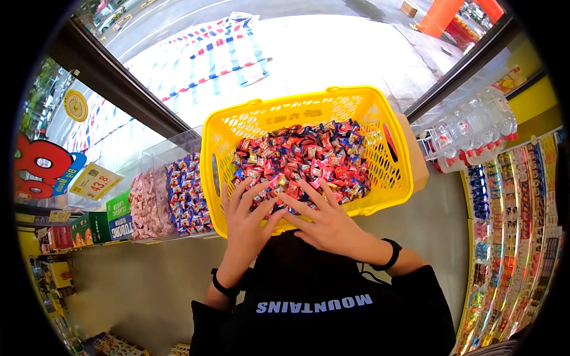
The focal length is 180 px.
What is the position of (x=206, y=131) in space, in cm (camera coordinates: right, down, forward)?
(-20.6, -13.0, 39.4)

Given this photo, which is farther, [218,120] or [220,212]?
[218,120]

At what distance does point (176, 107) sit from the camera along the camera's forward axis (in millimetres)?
1842

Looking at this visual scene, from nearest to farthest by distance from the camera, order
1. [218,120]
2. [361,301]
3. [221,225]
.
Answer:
1. [361,301]
2. [221,225]
3. [218,120]

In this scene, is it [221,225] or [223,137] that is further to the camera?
[223,137]

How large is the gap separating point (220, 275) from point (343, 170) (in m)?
0.440

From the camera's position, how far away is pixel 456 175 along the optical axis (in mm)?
1737

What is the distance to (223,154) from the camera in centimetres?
46.7

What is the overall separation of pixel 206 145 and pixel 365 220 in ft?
6.645

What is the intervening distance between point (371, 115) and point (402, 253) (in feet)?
1.227

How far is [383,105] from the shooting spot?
39.4cm

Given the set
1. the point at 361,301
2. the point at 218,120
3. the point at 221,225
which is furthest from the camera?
the point at 218,120

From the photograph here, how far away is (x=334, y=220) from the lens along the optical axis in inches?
12.28

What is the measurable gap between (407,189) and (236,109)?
45.2 centimetres

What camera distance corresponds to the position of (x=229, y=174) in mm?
492

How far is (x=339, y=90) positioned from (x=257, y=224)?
1.183ft

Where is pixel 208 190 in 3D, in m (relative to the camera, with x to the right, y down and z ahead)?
(-0.184, 0.013, 0.375)

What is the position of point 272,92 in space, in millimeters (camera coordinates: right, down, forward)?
(-200, -964, 1726)

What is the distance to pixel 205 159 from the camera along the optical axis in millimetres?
384

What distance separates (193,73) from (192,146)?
208.9 centimetres

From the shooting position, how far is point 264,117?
45.3 centimetres

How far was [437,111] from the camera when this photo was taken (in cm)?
125.3

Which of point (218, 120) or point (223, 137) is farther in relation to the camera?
point (223, 137)
